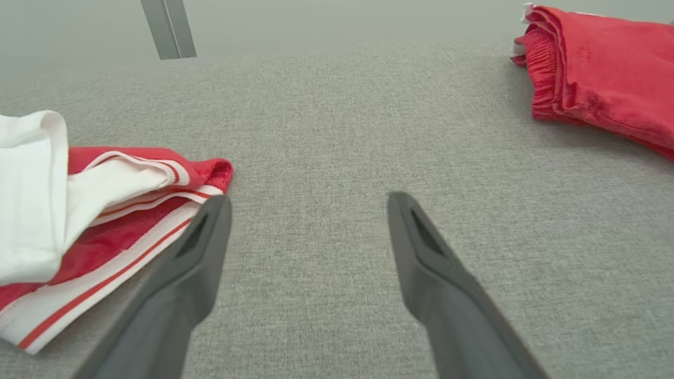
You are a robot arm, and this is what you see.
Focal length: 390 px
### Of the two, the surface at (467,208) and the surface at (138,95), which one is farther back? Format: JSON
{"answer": "surface at (138,95)"}

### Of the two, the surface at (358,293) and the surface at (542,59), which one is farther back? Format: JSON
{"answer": "surface at (542,59)"}

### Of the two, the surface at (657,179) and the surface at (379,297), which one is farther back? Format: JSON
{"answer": "surface at (657,179)"}

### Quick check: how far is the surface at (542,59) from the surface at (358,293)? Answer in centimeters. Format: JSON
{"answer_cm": 20.6}

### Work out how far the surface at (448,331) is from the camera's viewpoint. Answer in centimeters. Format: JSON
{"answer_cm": 7.5}

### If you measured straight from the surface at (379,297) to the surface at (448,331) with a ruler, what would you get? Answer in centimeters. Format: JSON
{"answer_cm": 10.8}

